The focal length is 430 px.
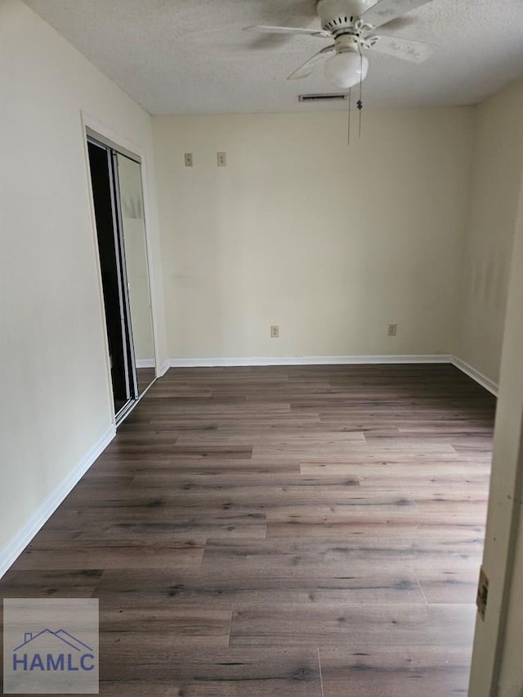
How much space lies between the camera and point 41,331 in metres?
2.19

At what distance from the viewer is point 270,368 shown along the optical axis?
180 inches

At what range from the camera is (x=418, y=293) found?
4.46 metres

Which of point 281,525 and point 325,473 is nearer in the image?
point 281,525

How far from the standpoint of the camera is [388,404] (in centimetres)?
356

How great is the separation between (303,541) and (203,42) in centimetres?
281

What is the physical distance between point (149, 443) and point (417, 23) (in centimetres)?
300

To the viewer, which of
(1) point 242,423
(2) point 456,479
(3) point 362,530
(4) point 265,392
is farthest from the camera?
(4) point 265,392

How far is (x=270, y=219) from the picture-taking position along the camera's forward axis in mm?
4352

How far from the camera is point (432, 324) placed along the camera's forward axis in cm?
454

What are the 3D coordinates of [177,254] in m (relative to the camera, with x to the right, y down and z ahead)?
(-0.86, -0.96, 4.46)

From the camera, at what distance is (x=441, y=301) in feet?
14.7

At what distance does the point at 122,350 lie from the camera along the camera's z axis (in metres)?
3.65

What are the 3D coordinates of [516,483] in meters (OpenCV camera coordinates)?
(0.32, 0.17, 0.55)

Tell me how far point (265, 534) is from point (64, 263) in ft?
5.92

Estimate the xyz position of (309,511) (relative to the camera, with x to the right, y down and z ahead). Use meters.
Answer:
(0.24, 0.83, 2.22)

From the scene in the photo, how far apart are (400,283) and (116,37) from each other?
3193mm

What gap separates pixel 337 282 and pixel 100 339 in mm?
2500

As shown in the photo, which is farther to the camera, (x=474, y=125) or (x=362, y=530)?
(x=474, y=125)

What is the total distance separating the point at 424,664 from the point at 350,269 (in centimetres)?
354

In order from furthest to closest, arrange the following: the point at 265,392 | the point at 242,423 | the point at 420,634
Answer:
1. the point at 265,392
2. the point at 242,423
3. the point at 420,634

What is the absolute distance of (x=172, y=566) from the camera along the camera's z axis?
1868mm

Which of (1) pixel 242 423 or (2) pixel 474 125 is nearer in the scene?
(1) pixel 242 423
